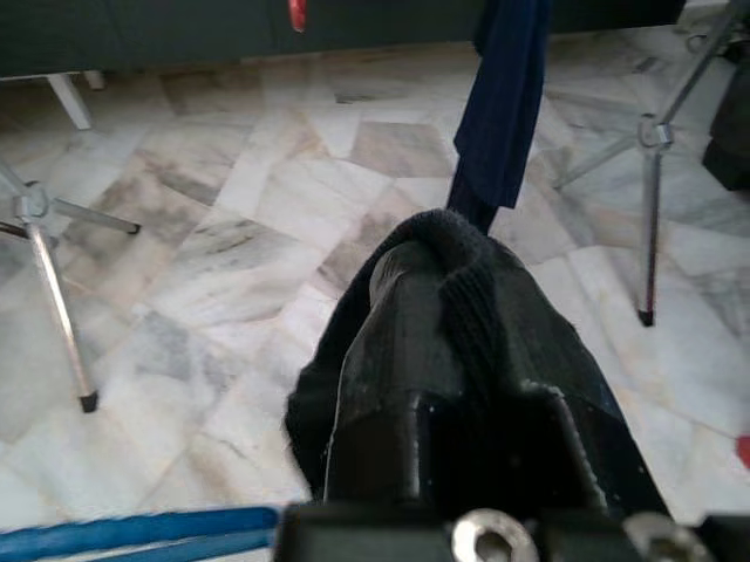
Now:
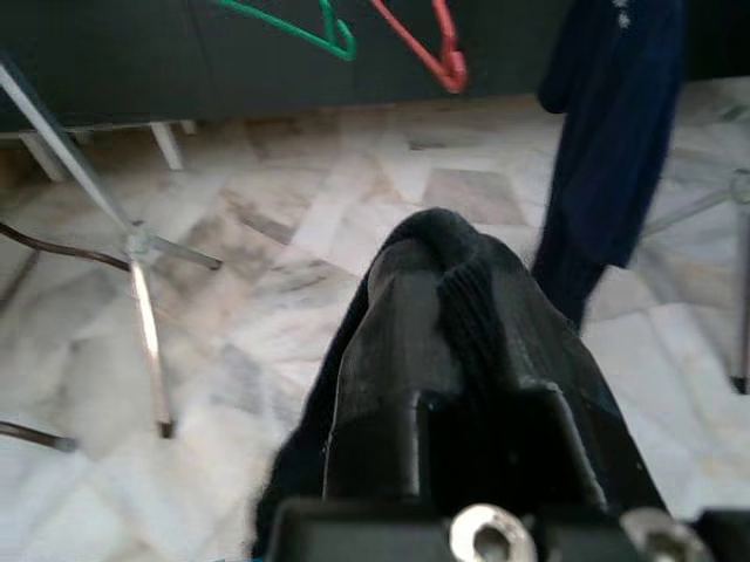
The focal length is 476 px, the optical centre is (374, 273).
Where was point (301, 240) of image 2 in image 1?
[226, 200]
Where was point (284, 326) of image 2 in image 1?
[210, 289]
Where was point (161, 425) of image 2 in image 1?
[81, 399]
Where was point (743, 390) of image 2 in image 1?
[649, 323]
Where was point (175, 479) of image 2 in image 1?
[101, 452]
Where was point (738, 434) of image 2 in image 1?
[644, 363]
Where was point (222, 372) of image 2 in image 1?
[146, 340]
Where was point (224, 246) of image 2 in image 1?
[142, 209]
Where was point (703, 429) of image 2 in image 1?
[615, 360]
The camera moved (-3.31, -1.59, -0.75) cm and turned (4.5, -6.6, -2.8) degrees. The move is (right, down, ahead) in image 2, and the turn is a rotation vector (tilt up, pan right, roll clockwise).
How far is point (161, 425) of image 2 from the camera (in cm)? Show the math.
In image 1: (81, 399)
Lens distortion: small
Corrected for the turn = (81, 399) rotated by (-4.5, 6.6, 2.8) degrees = (140, 418)
Disparity in x = 140 − 161 = -21 px
Pixels from centre = 140 − 374 = -234 px
Depth = (focal length × move right − pixels from centre × move ahead) ÷ disparity = (476 × (-3.31) − (-234) × (-0.75)) ÷ (-21) = (-1575.56 − 175.5) ÷ (-21) = -1751.06 ÷ (-21) = 83.4 cm
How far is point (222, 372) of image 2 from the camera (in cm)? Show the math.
In image 1: (146, 340)
Lens distortion: small
Corrected for the turn = (146, 340) rotated by (-4.5, 6.6, 2.8) degrees = (204, 365)
Disparity in x = 204 − 222 = -18 px
Pixels from centre = 204 − 374 = -170 px
Depth = (focal length × move right − pixels from centre × move ahead) ÷ disparity = (476 × (-3.31) − (-170) × (-0.75)) ÷ (-18) = (-1575.56 − 127.5) ÷ (-18) = -1703.06 ÷ (-18) = 94.6 cm
